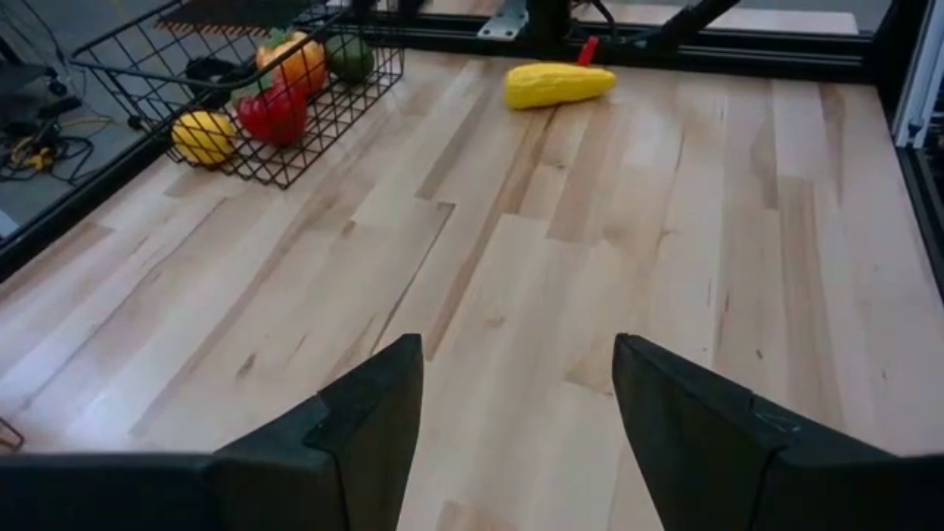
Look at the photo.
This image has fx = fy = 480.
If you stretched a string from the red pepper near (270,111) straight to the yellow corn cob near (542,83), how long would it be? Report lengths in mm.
It comes to 281 mm.
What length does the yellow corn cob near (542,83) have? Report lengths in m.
Around 0.118 m long.
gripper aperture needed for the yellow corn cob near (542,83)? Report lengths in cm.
That'd be about 3.9 cm.
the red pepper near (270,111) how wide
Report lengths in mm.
Looks like 67 mm.
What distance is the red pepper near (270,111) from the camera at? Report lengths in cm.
Close to 48.1 cm.
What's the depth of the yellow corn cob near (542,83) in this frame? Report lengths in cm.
Maybe 50.3 cm.
